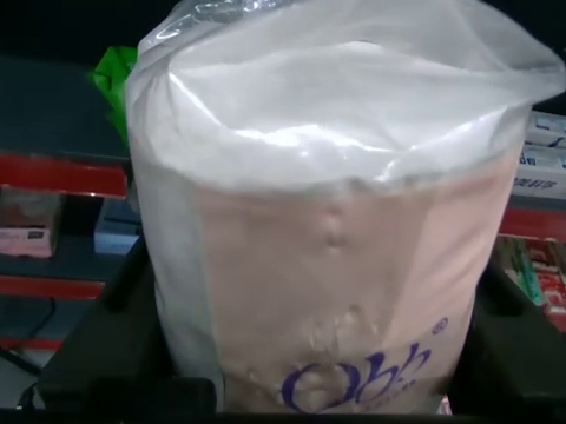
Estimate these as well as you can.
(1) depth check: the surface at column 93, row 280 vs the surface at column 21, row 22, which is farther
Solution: The surface at column 93, row 280.
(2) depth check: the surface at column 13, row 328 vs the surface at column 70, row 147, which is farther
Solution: The surface at column 13, row 328.
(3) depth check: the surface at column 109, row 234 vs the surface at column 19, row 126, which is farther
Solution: The surface at column 109, row 234.
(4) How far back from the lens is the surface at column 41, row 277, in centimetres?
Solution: About 72.0 centimetres.
